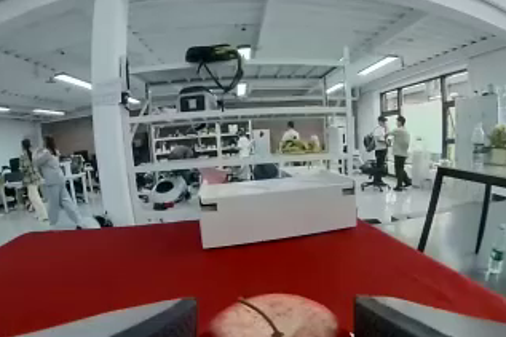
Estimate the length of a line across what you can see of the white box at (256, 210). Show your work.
Real span ≈ 23.7 cm
Endpoints: (200, 218), (355, 197)
Span in the image = √((355 - 200)² + (218 - 197)²) = 156 px
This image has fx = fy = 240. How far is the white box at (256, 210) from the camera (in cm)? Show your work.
Distance = focal length × real span / span in the image = 240 × 23.7 / 156 = 36.5 cm
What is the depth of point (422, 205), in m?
3.472
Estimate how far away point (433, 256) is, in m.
1.656
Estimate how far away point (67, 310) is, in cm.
18.6
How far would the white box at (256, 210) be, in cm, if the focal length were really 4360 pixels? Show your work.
Distance = focal length × real span / span in the image = 4360 × 23.7 / 156 = 662.4 cm
